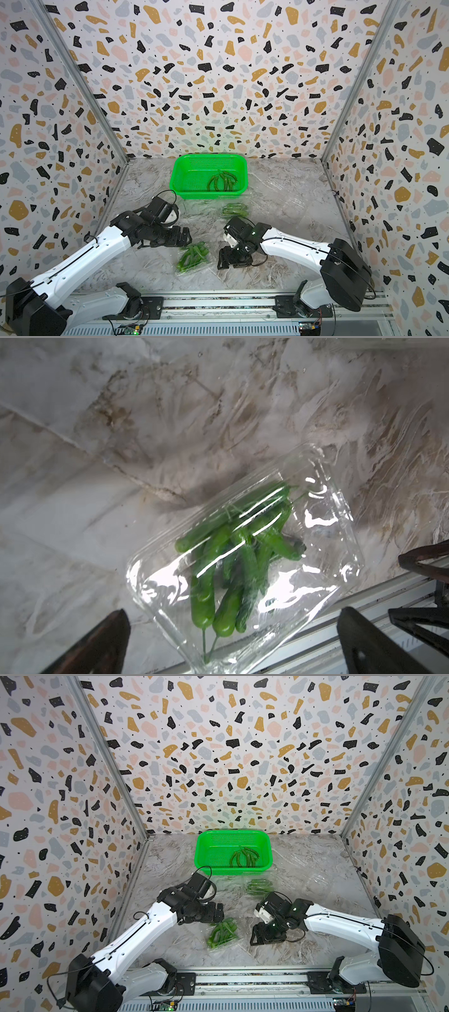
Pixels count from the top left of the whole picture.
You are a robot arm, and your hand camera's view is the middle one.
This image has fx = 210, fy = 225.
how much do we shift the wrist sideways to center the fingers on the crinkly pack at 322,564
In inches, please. right by 4.4
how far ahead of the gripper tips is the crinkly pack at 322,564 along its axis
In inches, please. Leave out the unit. 5.6
